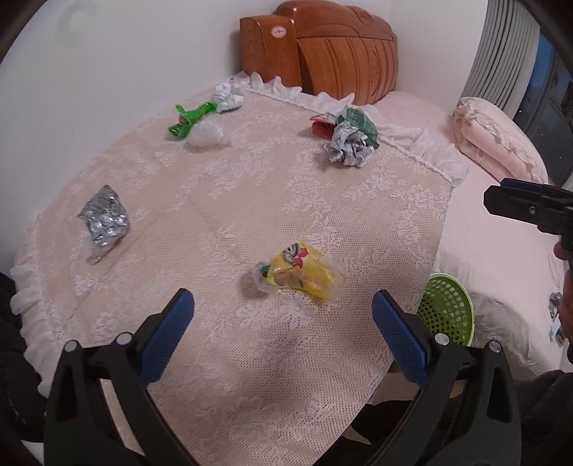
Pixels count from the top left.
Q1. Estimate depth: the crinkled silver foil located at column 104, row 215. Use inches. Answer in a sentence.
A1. The range from the camera to the crinkled silver foil located at column 104, row 215 is 9.0 in.

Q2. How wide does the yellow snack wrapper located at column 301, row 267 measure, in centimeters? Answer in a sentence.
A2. The yellow snack wrapper located at column 301, row 267 is approximately 4.2 cm in width.

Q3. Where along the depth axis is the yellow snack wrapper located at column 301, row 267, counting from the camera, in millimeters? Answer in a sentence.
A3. Looking through the camera, the yellow snack wrapper located at column 301, row 267 is about 173 mm away.

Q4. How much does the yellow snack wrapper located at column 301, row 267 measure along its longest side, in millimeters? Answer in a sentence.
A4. Measured along its longest side, the yellow snack wrapper located at column 301, row 267 is about 80 mm.

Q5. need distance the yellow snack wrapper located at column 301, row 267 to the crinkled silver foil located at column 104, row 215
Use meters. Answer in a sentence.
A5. The actual distance between the yellow snack wrapper located at column 301, row 267 and the crinkled silver foil located at column 104, row 215 is close to 0.269 m.

